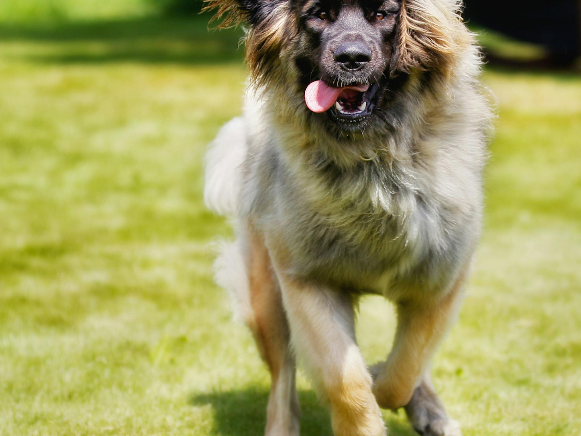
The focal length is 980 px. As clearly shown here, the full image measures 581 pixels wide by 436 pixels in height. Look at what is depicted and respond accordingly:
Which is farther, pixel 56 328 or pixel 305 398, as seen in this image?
pixel 56 328

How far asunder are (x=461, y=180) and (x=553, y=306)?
3.35 meters

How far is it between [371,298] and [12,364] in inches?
111

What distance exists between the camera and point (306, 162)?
13.4 ft

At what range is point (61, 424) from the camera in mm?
4965

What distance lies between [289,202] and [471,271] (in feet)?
3.31

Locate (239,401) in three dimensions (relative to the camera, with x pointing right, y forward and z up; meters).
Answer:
(-0.28, 5.42, -1.00)

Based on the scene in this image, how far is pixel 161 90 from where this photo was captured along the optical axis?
547 inches

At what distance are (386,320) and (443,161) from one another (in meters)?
3.18

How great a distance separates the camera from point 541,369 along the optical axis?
5877 mm

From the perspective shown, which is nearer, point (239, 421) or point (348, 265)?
point (348, 265)

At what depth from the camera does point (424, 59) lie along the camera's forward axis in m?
3.98

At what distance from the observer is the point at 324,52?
384 centimetres

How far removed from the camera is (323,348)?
4092mm

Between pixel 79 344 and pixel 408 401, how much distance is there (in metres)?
2.62

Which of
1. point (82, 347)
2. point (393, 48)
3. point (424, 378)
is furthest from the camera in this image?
point (82, 347)

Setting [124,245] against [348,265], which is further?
[124,245]

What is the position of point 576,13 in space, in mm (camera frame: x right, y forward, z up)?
(4704, 15778, 3369)

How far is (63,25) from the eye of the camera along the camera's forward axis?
955 inches

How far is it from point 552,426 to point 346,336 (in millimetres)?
1492

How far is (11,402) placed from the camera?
5.24 metres

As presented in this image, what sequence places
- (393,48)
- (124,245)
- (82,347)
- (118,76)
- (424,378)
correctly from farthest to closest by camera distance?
(118,76), (124,245), (82,347), (424,378), (393,48)

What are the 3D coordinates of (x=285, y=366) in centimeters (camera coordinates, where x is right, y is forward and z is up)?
(-2, 474, -72)
